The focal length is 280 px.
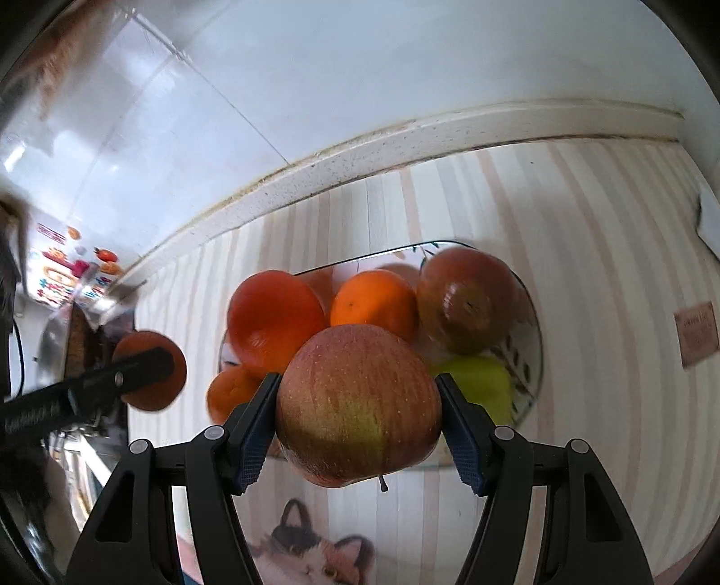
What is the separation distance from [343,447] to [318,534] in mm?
199

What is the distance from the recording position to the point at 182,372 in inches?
5.97

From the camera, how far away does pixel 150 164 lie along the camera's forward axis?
233 millimetres

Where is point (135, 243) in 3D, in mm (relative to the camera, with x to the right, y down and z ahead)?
(-401, -112, 376)

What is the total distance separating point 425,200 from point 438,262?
125 mm

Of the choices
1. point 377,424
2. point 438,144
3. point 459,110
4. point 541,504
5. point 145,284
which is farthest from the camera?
point 145,284

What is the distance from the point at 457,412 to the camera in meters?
0.083

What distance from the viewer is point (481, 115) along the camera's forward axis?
203mm

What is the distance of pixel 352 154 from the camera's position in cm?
25.9

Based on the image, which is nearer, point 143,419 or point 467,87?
point 467,87

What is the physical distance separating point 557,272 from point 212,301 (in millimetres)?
385

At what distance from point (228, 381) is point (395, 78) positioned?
0.971ft

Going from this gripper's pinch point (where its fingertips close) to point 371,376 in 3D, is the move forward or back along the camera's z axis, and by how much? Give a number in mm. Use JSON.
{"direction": "back", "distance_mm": 43}

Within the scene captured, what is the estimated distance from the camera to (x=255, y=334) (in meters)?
0.181

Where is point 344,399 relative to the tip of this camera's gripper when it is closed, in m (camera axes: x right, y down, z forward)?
(-0.005, -0.008, -0.047)

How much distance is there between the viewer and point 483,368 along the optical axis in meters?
0.134

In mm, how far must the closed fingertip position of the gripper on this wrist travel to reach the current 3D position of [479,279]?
79

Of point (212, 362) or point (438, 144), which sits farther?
point (212, 362)

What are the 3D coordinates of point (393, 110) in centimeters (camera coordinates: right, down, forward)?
(3.4, -18.8, 21.9)

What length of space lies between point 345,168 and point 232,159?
131 mm

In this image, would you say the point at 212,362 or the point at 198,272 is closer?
the point at 212,362

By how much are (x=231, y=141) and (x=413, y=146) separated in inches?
7.54

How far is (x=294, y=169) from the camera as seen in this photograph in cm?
27.8

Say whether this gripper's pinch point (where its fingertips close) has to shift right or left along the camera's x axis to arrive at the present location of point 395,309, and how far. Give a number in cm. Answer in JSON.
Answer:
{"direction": "right", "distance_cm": 2.2}

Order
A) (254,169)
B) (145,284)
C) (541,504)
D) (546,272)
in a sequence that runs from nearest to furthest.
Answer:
(541,504) → (546,272) → (254,169) → (145,284)

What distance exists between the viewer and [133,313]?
46.3cm

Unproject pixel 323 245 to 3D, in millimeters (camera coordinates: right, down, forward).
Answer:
(-35, -61, 280)
